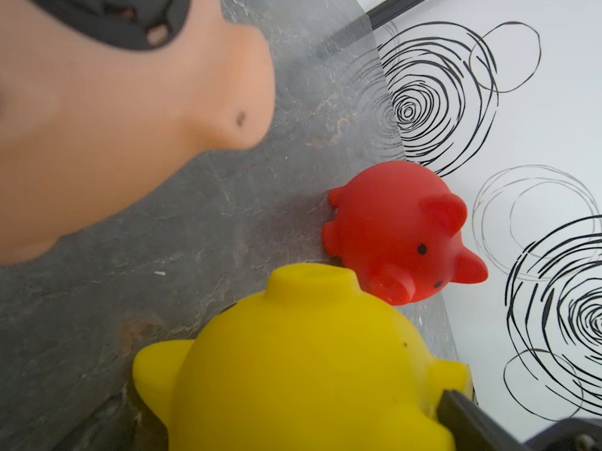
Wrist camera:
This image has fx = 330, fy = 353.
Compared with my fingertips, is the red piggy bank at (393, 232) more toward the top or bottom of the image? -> top
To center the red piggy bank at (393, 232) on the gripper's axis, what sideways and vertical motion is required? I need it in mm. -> 80 mm to the right; 33 mm down
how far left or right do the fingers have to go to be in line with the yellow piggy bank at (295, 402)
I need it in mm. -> 3 mm to the right
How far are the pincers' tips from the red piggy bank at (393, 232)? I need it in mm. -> ~172 mm
